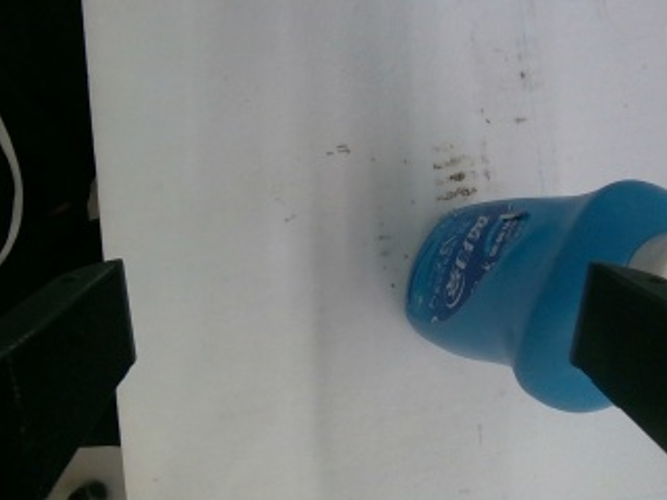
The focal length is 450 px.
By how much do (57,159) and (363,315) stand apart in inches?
12.13

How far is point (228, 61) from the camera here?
0.974 feet

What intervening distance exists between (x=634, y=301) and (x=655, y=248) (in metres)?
0.052

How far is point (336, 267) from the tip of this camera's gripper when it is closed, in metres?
0.192

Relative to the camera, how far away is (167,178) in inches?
11.45

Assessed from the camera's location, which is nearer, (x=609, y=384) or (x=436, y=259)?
(x=609, y=384)

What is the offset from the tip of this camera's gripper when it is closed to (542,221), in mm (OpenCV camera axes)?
(78, -17, 66)

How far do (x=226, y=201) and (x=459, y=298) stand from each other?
16.0 centimetres

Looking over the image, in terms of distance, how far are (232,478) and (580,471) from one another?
0.240 m

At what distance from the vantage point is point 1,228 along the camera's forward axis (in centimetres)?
34.5

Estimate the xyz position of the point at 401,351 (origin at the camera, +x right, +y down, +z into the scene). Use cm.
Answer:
(4.5, 6.8, 30.9)

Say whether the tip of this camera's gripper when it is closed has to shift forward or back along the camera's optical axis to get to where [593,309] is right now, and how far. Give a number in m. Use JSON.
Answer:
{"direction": "back", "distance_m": 0.019}

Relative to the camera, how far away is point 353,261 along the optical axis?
0.306 m

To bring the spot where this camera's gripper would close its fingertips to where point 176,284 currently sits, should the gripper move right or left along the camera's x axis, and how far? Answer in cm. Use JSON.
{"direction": "left", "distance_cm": 10.5}

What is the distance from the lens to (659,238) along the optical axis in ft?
0.430

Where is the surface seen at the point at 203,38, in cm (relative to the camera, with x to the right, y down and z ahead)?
(-8.7, -14.1, 29.5)

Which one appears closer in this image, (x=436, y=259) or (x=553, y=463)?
(x=436, y=259)

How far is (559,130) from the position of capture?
324 mm

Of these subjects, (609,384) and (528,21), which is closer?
(609,384)

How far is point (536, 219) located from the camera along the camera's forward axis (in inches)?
7.28

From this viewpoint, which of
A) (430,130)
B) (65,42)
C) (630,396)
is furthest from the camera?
(65,42)

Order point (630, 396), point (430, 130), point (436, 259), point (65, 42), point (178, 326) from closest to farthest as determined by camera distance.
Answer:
1. point (630, 396)
2. point (436, 259)
3. point (178, 326)
4. point (430, 130)
5. point (65, 42)

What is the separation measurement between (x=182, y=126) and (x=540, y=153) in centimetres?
24.6

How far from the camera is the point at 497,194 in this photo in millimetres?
319

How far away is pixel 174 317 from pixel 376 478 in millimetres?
173

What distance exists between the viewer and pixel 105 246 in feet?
0.937

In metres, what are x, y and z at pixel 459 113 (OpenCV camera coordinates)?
(0.086, -0.094, 0.316)
